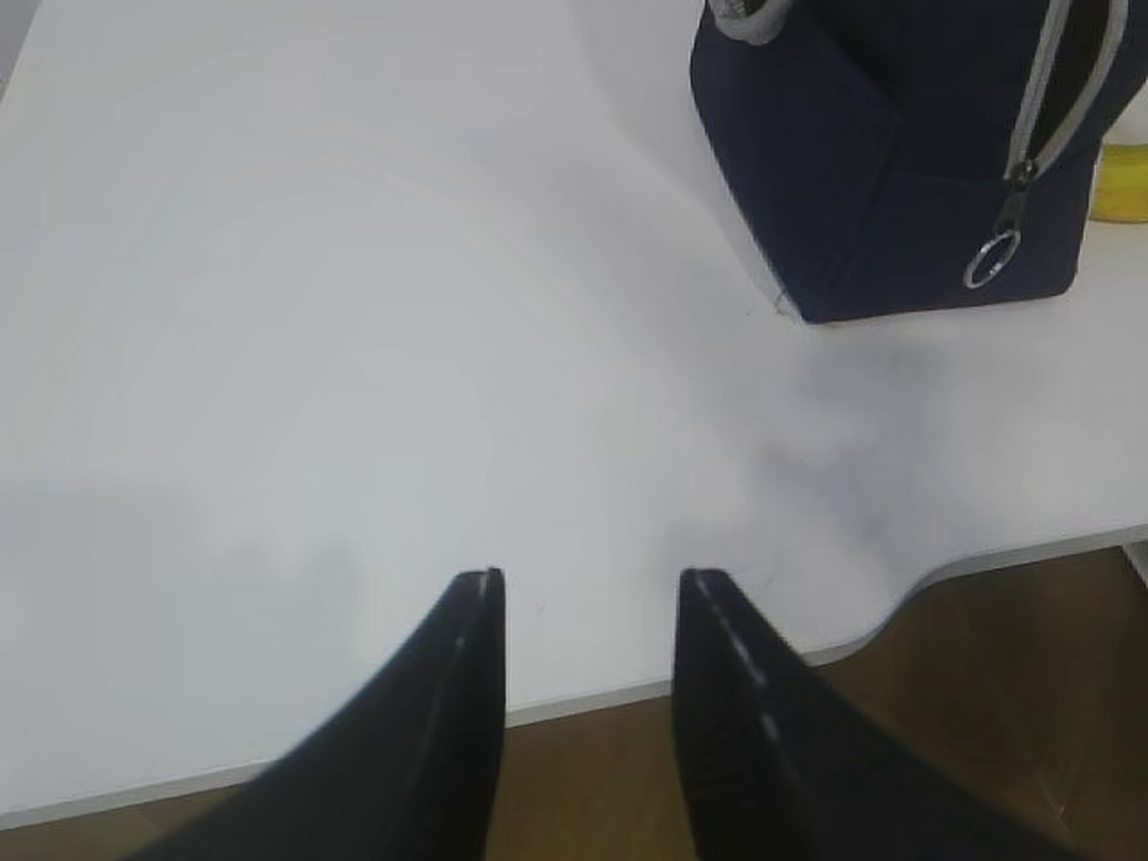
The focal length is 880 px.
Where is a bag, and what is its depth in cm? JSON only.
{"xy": [863, 160], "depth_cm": 38.7}
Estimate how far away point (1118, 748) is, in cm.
108.6
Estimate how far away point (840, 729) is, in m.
0.08
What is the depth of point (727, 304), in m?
0.48
